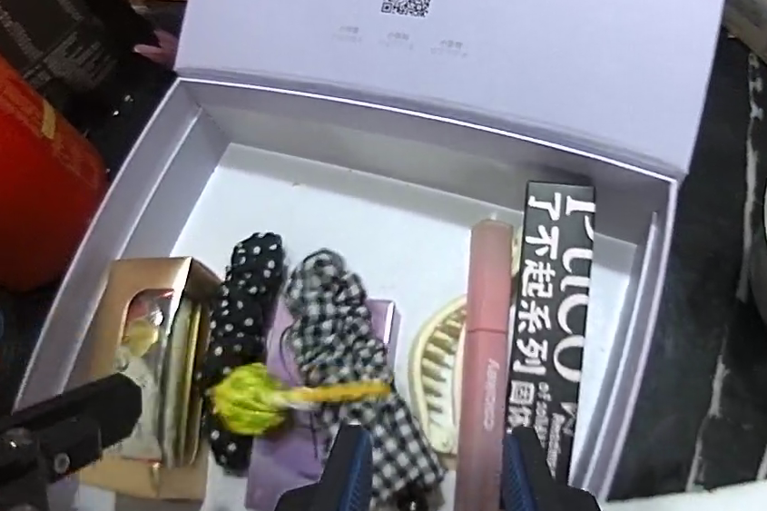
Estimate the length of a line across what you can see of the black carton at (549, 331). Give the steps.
Physical span ≈ 2.6 cm
Opposite edges: (512, 328), (585, 335)
Apparent span = √((585 − 512)² + (335 − 328)²) = 73 px
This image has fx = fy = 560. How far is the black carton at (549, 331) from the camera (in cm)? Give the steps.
Distance from the camera = focal length × physical span ÷ apparent span = 560 × 2.6 ÷ 73 = 19.9 cm
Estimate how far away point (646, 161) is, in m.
0.177
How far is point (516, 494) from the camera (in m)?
0.103
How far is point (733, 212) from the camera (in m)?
0.231
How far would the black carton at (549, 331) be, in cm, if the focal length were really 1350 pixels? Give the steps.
Distance from the camera = focal length × physical span ÷ apparent span = 1350 × 2.6 ÷ 73 = 48.1 cm
